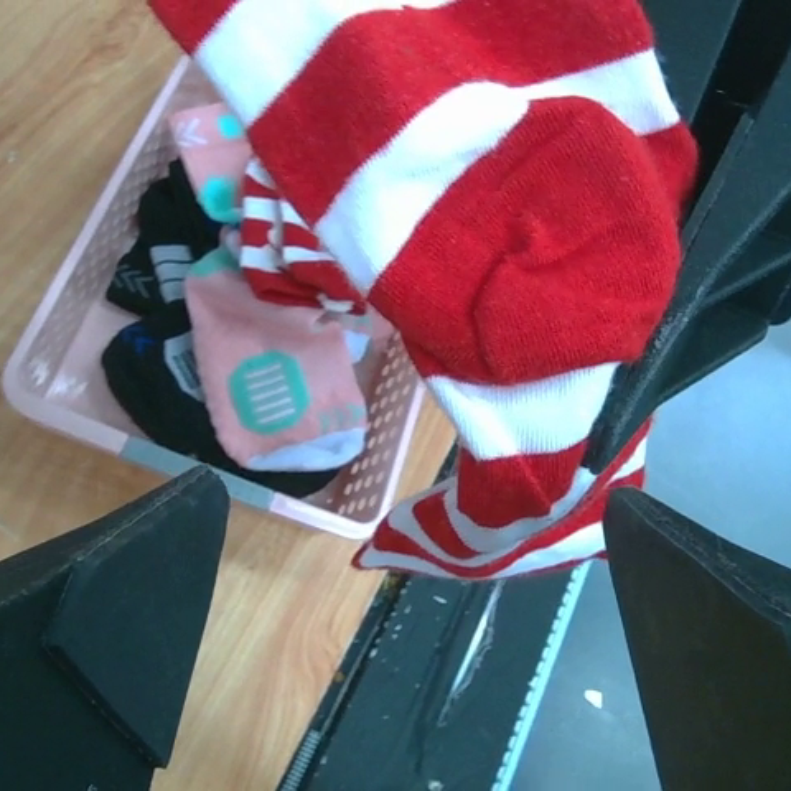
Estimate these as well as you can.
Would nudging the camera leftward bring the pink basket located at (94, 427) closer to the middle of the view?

yes

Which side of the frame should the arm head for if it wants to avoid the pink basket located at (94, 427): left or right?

right

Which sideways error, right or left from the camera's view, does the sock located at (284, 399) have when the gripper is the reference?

left

